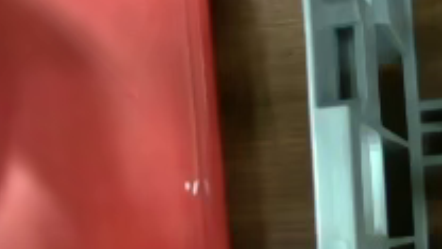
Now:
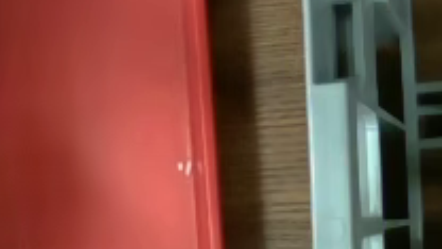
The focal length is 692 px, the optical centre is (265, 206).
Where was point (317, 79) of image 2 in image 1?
[320, 101]
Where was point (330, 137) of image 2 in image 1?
[333, 157]
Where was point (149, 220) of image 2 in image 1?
[158, 239]
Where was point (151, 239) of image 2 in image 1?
out of view
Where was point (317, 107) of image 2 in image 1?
[321, 128]
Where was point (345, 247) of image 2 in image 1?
out of view
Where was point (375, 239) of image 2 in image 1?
out of view
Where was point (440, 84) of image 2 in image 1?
out of view
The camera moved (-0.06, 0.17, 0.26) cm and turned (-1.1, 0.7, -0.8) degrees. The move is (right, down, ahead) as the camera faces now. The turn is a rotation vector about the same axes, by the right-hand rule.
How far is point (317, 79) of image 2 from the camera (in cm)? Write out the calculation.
In image 1: (320, 101)
Lens distortion: small
With the camera's turn undone = (320, 101) rotated by (1.1, -0.7, 0.8) degrees = (313, 88)
Parallax in y = 88 - 79 = 9 px, too small to triangulate
Depth by eye ~ 15.5 cm
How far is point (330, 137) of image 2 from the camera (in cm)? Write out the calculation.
In image 1: (333, 157)
Lens distortion: small
With the camera's turn undone = (333, 157) rotated by (1.1, -0.7, 0.8) degrees = (325, 145)
Parallax in y = 145 - 137 = 8 px, too small to triangulate
Depth by eye ~ 15.3 cm
